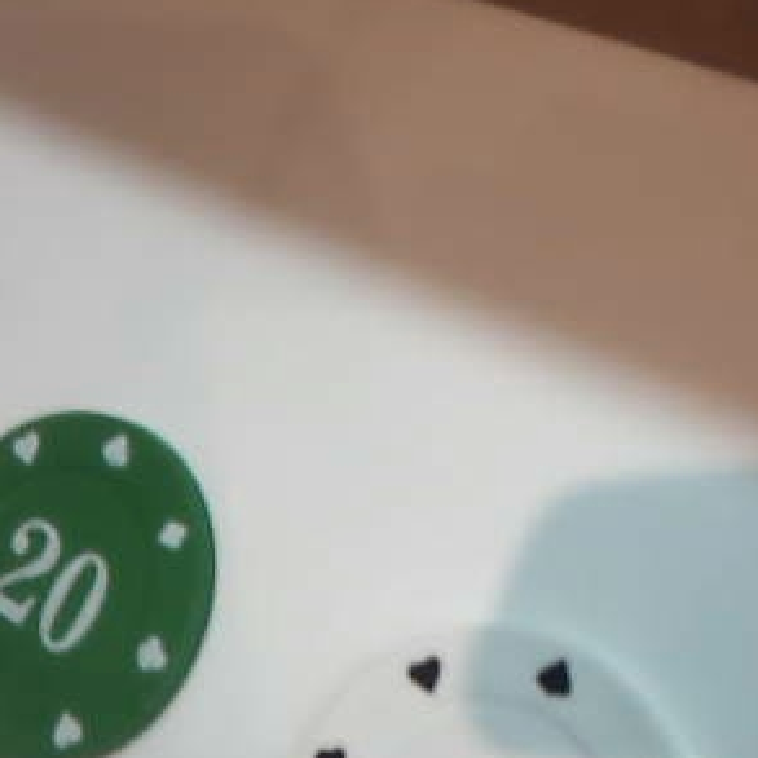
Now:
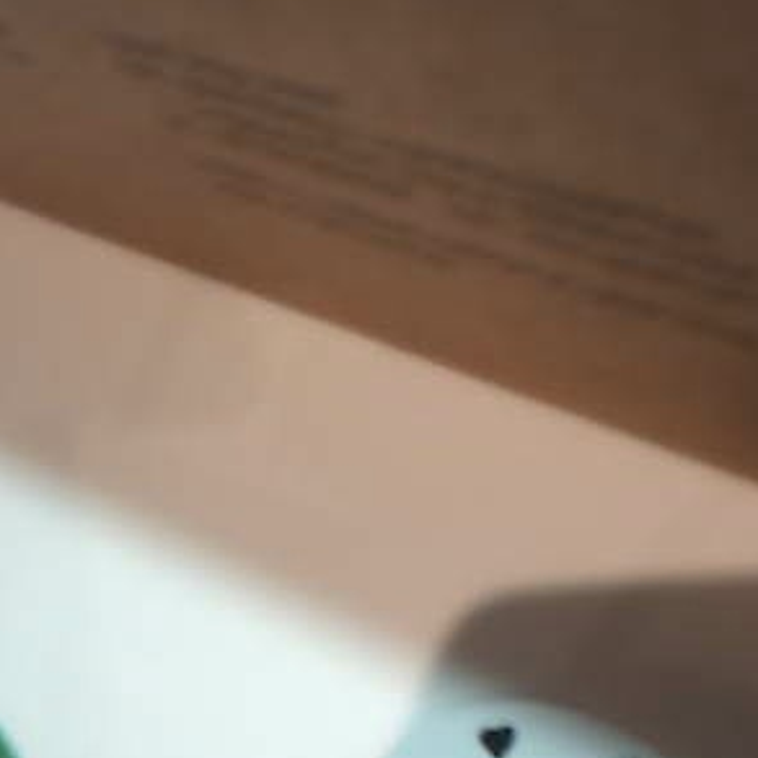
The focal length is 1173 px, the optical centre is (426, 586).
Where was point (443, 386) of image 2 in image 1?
[664, 72]
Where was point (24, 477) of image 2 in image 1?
[204, 194]
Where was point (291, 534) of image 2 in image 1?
[488, 242]
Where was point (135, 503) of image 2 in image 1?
[321, 216]
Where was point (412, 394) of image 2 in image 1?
[628, 83]
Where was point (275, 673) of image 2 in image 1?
[470, 389]
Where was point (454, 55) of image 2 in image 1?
out of view
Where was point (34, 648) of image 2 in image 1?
[217, 369]
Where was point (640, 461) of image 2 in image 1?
out of view
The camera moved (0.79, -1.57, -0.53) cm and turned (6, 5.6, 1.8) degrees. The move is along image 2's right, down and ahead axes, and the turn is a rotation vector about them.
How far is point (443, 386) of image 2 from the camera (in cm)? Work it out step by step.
In image 1: (664, 72)
Lens distortion: small
With the camera's turn undone = (664, 72) rotated by (-6, -5.6, -1.8) degrees = (526, 213)
Shift in y = 213 - 386 = -173 px
Pixels from centre = 213 - 586 = -373 px
Depth = (focal length · move down - pixels from centre · move ahead) / shift = (1173 · (-1.57) - (-373) · (-0.53)) / (-173) = (-1841.61 - 197.69) / (-173) = -2039.3 / (-173) = 11.8 cm
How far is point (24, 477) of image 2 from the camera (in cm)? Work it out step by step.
In image 1: (204, 194)
Lens distortion: small
With the camera's turn undone = (204, 194) rotated by (-6, -5.6, -1.8) degrees = (80, 328)
Shift in y = 328 - 477 = -149 px
Pixels from centre = 328 - 586 = -258 px
Depth = (focal length · move down - pixels from centre · move ahead) / shift = (1173 · (-1.57) - (-258) · (-0.53)) / (-149) = (-1841.61 - 136.74) / (-149) = -1978.35 / (-149) = 13.3 cm
